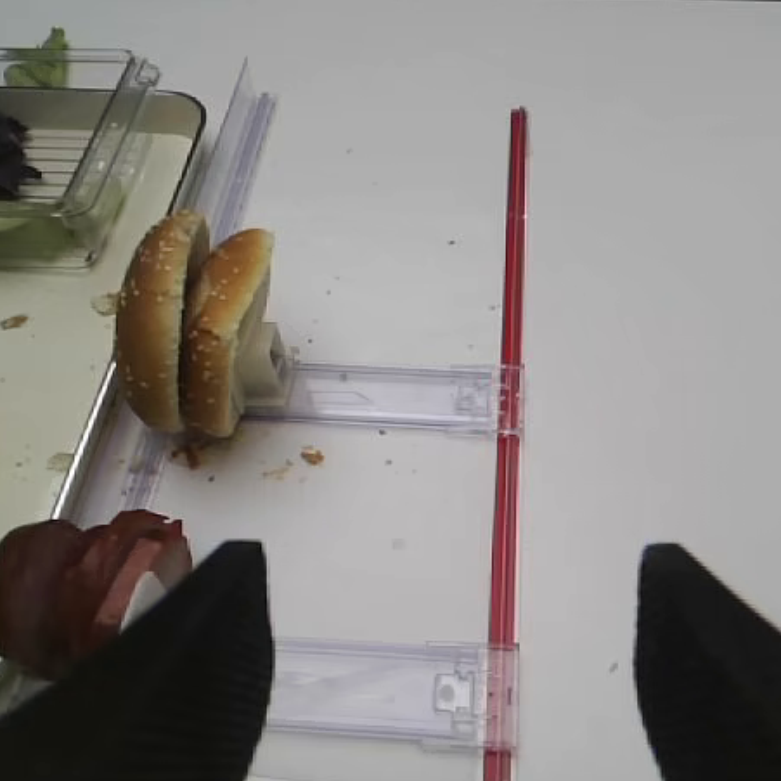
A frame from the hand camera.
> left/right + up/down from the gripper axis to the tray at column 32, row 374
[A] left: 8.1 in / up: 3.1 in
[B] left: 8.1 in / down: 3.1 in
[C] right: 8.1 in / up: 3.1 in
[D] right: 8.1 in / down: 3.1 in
B
